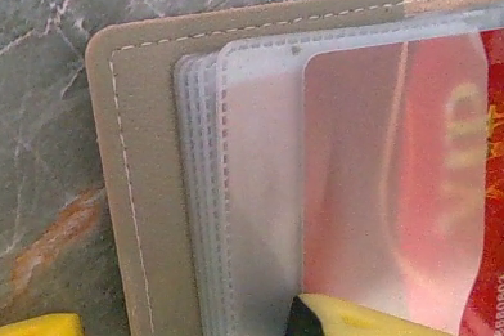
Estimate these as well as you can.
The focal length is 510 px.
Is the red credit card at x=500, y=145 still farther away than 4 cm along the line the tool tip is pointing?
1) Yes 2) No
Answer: 2) No
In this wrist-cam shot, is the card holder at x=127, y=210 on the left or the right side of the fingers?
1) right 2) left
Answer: 2) left
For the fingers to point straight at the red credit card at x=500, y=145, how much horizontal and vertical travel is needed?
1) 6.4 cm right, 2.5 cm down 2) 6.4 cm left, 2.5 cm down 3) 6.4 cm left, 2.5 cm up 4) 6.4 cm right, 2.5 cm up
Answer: 4) 6.4 cm right, 2.5 cm up
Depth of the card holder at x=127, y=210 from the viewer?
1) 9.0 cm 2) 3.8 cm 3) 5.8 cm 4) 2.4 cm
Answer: 1) 9.0 cm
